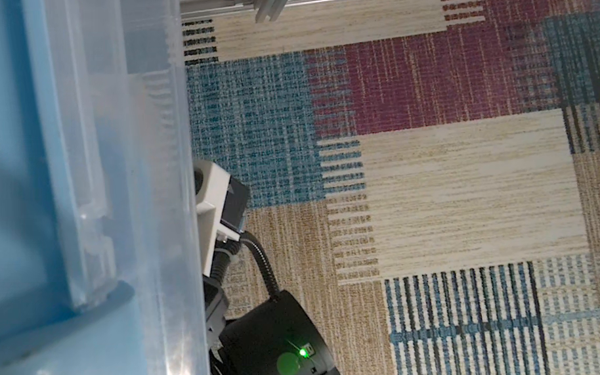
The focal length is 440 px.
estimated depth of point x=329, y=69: 735 millimetres
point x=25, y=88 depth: 80 millimetres
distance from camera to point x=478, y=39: 809 millimetres
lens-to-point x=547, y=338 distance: 794 millimetres
